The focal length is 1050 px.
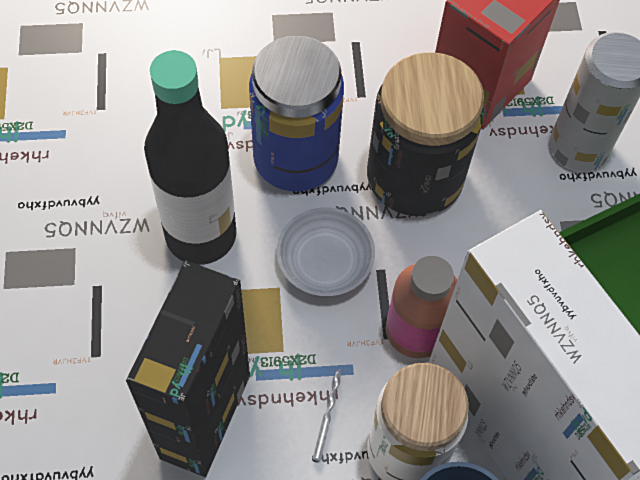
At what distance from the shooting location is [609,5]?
0.994 meters

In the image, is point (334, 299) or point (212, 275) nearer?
point (212, 275)

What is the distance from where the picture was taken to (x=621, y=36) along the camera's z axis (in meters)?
0.811

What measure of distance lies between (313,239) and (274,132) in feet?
0.347

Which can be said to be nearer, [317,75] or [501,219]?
[317,75]

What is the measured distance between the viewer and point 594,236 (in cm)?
88.1

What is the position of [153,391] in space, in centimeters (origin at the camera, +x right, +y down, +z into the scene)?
(-9.9, 9.0, 62.3)

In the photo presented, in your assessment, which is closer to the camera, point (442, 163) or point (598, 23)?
point (442, 163)

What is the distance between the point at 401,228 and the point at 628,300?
194mm

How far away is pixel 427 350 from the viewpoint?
817mm

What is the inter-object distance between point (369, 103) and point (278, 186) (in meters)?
0.122

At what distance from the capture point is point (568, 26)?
0.982 m

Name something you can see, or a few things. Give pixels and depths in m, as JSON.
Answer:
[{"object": "bowl", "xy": [325, 251], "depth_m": 0.867}, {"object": "can", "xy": [598, 102], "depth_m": 0.817}]

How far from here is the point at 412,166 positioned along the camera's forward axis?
811mm

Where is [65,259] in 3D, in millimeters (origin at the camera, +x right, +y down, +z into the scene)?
(-209, 16, 862)

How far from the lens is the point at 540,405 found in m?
0.659

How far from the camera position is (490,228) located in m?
0.885

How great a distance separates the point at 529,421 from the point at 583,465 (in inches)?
2.19
